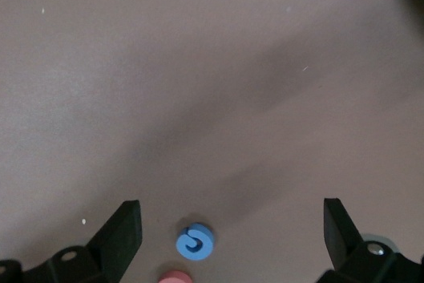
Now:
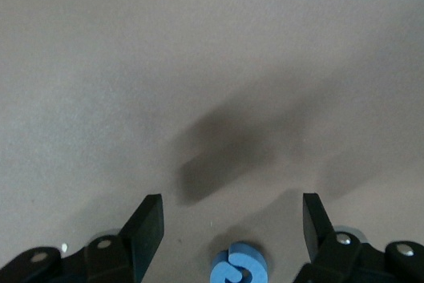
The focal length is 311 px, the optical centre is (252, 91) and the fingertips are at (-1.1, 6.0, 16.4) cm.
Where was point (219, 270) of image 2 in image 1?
[182, 240]
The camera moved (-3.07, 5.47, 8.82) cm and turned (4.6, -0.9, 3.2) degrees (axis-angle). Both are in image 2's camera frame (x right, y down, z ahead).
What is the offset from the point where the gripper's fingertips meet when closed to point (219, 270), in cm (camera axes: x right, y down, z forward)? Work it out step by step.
In image 1: (182, 240)
Lens distortion: small
With the camera's turn undone = (182, 240) rotated by (-4.6, 0.9, -3.2) degrees = (194, 275)
Parallax in x = 194 - 219 = -25 px
Pixels from centre = 194 - 252 = -58 px
Depth = (focal length * move right - pixels from centre * move ahead) / parallax = (311 * (-3.07) - (-58) * 8.82) / (-25) = (-954.77 - (-511.56)) / (-25) = -443.21 / (-25) = 17.7 cm
Right of the camera = (x - centre x) * depth / focal length = (219 - 252) * 17.7 / 311 = -1.9 cm
Down from the camera = (y - centre y) * depth / focal length = (270 - 91) * 17.7 / 311 = 10.2 cm
Offset = (right, down, depth) - fingertips = (-1.9, 10.2, 17.7) - (-1.1, 6.0, 16.4) = (-0.8, 4.2, 1.3) cm
Would closing now pinch that exact spot? no
